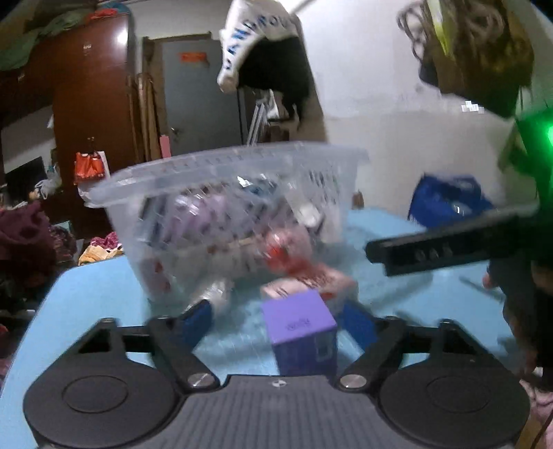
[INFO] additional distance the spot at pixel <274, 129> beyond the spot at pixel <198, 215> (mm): 1372
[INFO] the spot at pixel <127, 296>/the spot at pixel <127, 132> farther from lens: spot at pixel <127, 132>
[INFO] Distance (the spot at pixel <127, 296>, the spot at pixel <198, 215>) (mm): 143
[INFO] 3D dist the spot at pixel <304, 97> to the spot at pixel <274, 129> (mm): 429
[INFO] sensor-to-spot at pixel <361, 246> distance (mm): 332
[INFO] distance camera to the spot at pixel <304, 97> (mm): 1174
